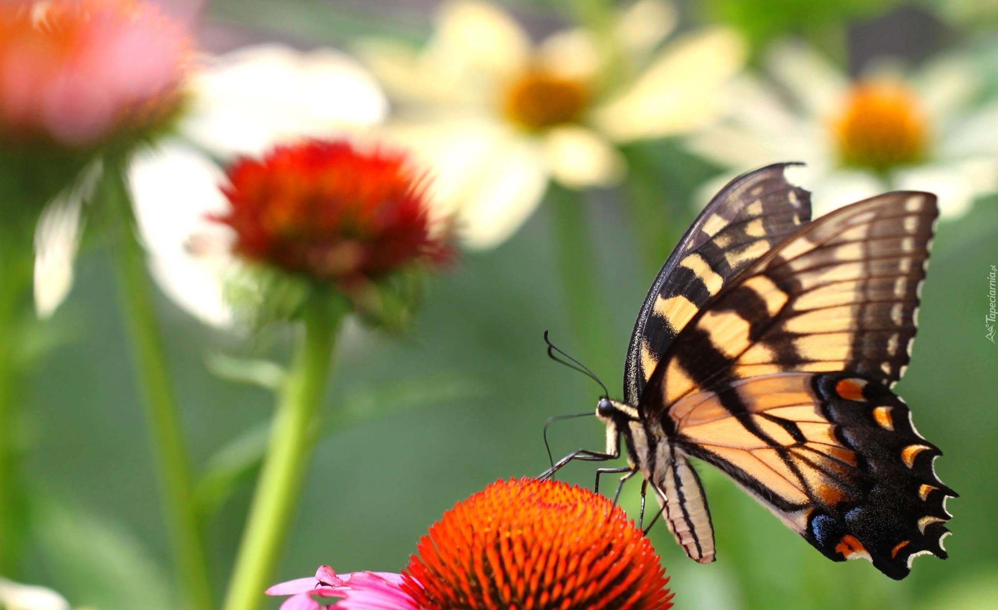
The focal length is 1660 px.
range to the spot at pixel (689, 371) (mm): 239
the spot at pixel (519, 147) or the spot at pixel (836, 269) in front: spot at pixel (836, 269)
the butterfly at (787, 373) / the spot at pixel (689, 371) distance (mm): 14
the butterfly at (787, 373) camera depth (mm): 236
